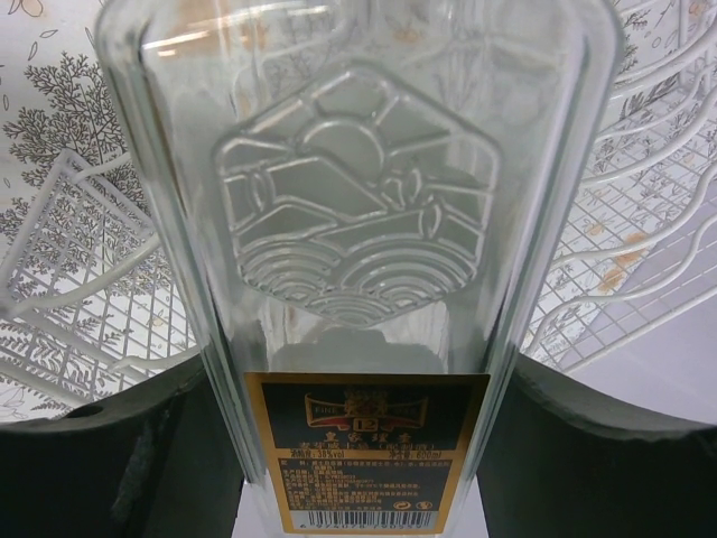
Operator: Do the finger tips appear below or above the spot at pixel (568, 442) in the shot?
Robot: above
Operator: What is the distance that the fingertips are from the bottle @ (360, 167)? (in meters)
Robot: 0.094 meters
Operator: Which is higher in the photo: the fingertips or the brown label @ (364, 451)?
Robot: the fingertips
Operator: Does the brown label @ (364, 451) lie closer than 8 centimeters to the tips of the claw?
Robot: yep
